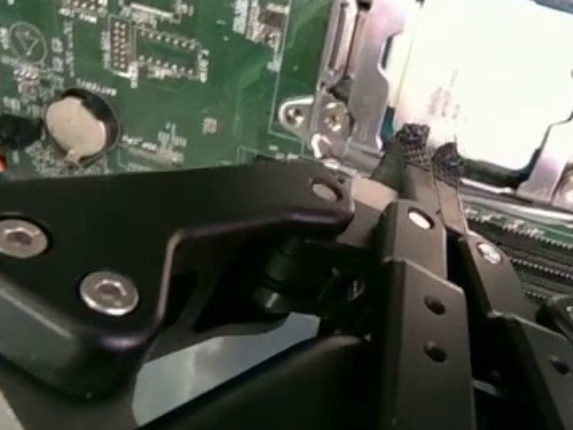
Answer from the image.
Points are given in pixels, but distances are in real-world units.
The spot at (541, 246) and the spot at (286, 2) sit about 4 inches from each other.
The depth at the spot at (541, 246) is 7 inches.
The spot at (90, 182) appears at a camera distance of 4 inches.
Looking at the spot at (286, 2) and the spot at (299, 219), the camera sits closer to the spot at (299, 219).
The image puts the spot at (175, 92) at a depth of 8 inches.
